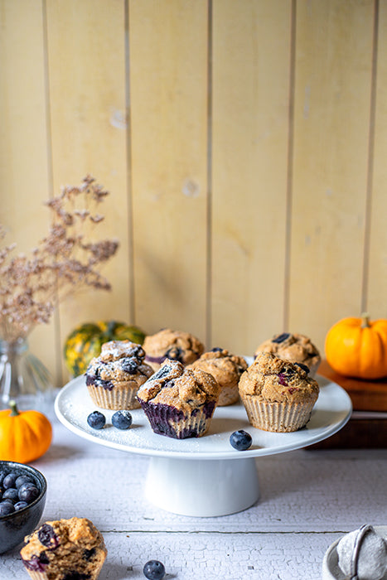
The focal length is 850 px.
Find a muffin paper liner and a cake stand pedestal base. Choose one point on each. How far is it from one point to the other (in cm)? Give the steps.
Muffin paper liner: pixel (277, 414), depth ≈ 78.6 cm
Cake stand pedestal base: pixel (202, 485), depth ≈ 81.5 cm
Gap across the image ≈ 9.9 cm
Depth gap = 81.5 − 78.6 = 2.9 cm
Distance = √(gap across the image² + depth gap²) = √(9.9² + 2.9²) = 10.3 cm
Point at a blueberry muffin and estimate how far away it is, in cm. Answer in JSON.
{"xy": [64, 550], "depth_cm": 70.0}
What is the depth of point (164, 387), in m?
0.794
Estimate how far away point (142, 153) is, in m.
1.079
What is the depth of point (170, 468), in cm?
82.3
